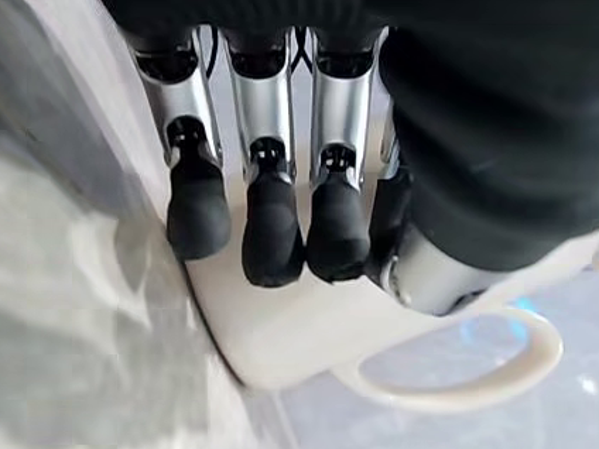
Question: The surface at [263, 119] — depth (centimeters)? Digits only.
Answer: 13.3

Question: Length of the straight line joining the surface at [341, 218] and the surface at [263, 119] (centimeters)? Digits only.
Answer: 3.8

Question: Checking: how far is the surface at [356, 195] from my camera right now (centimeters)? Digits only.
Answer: 13.5

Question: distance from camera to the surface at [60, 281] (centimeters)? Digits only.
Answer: 8.0

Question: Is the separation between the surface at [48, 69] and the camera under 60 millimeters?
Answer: No

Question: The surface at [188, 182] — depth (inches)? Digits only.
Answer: 4.8

